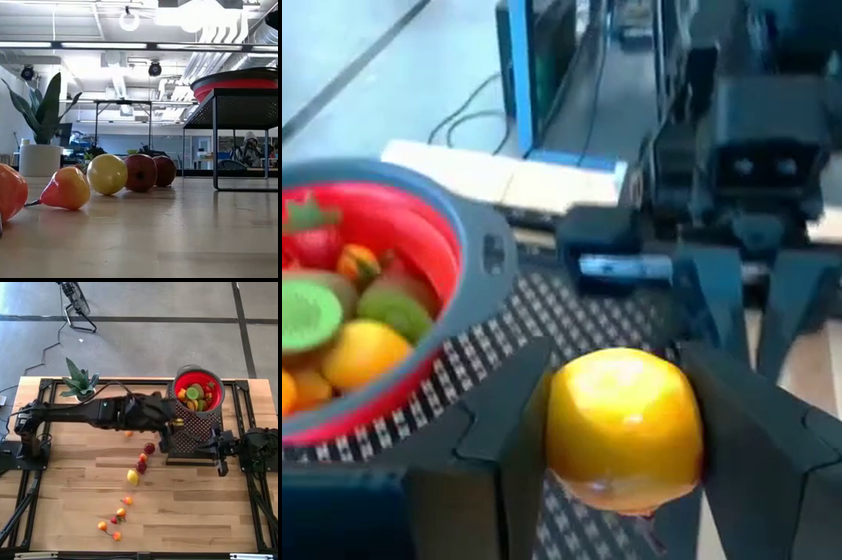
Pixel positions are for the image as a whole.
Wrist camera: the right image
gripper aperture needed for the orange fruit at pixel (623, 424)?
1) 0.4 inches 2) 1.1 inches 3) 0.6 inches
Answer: 2)
